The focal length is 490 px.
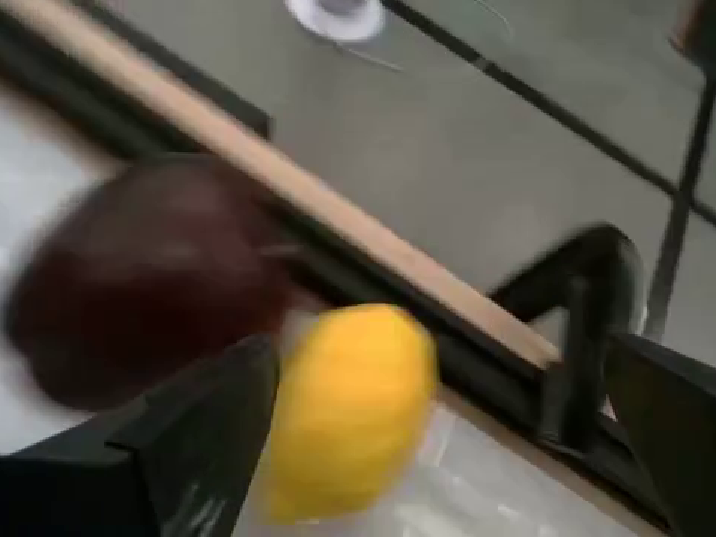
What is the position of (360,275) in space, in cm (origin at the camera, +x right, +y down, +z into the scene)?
(0.1, 0.3, 19.2)

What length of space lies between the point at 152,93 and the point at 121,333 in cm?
11.1

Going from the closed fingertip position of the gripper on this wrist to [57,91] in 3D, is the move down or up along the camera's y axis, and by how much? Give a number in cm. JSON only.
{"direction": "up", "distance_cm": 8.8}

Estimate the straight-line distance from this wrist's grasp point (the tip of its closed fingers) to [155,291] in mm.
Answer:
74

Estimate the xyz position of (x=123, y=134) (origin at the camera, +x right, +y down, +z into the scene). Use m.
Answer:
(-0.091, -0.052, 0.194)

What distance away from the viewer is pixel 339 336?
0.138m

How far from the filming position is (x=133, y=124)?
197 millimetres

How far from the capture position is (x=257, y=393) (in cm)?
9.4

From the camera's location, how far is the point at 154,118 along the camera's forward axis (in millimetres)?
195

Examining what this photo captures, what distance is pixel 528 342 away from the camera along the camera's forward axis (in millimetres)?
195

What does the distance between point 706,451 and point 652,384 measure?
0.049 feet

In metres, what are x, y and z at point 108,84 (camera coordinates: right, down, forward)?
(-0.098, -0.072, 0.197)

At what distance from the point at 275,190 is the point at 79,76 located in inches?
3.51

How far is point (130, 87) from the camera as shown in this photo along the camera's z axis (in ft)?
0.649

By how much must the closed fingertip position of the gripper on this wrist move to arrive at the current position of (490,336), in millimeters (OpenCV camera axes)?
(34, 8, 80)

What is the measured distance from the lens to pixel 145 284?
128mm

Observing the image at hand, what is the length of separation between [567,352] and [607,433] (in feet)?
0.106

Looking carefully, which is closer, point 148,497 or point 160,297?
point 148,497

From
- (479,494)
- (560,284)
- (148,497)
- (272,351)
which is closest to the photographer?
(148,497)

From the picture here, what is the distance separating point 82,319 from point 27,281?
2.0 cm

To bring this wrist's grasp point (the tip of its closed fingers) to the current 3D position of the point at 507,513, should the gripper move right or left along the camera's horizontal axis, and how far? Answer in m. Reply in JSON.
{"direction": "right", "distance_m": 0.038}

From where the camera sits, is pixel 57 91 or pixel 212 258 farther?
pixel 57 91

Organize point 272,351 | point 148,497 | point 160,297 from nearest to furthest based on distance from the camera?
point 148,497
point 272,351
point 160,297

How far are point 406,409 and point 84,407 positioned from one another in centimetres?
9.1

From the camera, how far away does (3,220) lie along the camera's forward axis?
0.599 feet

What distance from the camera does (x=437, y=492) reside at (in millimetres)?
175

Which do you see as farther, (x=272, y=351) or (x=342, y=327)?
(x=342, y=327)
